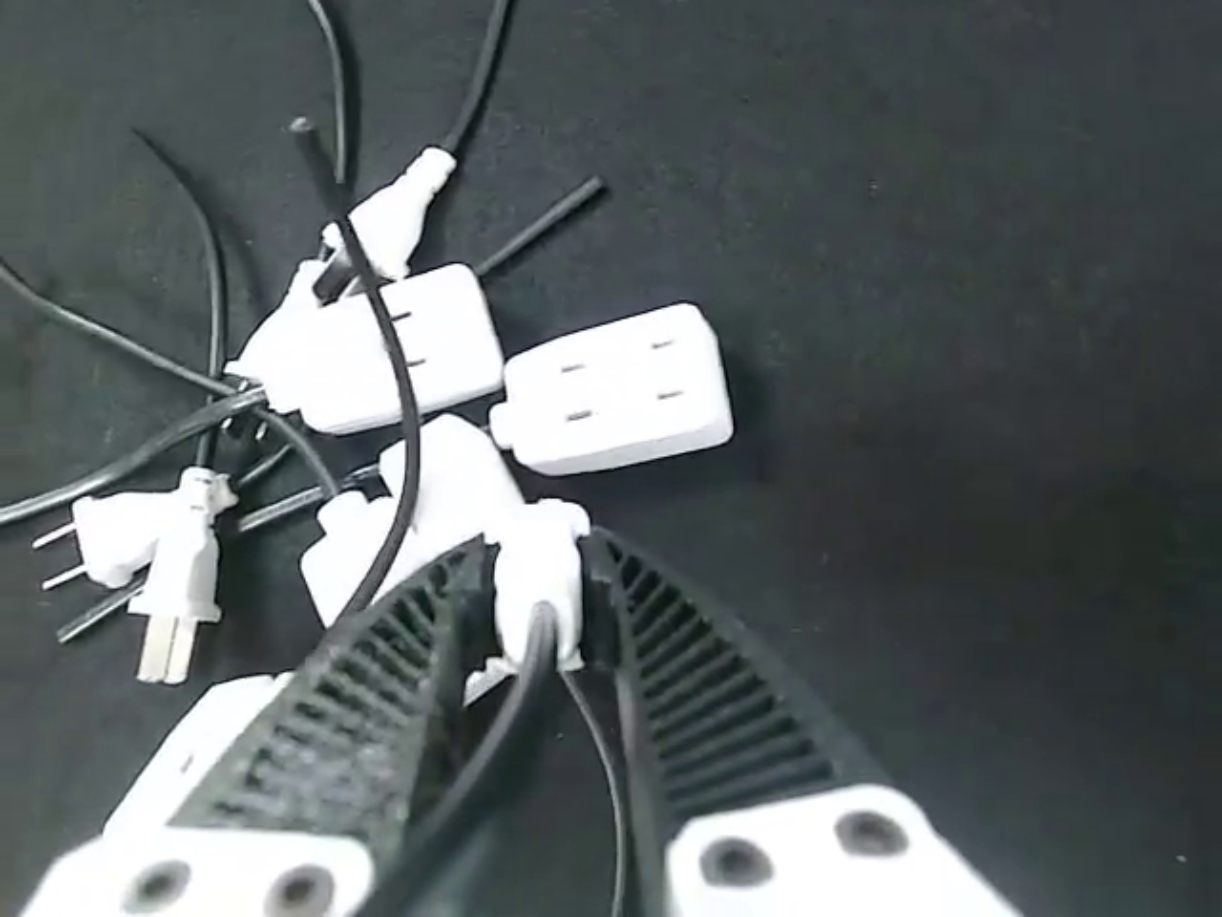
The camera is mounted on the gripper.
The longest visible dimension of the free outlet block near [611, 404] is 5 cm.
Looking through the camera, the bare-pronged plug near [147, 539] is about 23 cm away.
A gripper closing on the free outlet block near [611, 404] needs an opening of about 3 cm.
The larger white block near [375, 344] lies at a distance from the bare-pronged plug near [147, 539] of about 8 cm.
